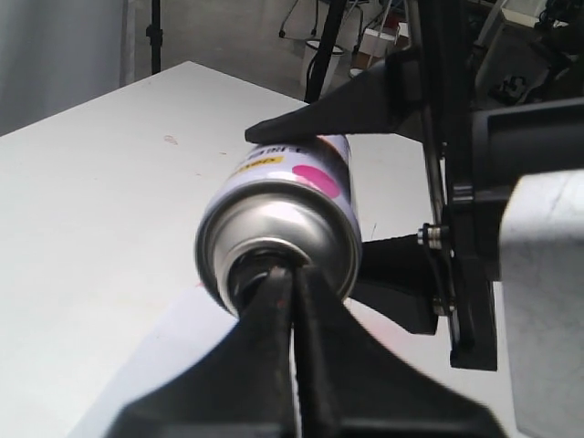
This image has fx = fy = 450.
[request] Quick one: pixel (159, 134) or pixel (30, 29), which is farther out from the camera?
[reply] pixel (30, 29)
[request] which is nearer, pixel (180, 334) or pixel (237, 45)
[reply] pixel (180, 334)
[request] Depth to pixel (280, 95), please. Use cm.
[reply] 79.9 cm
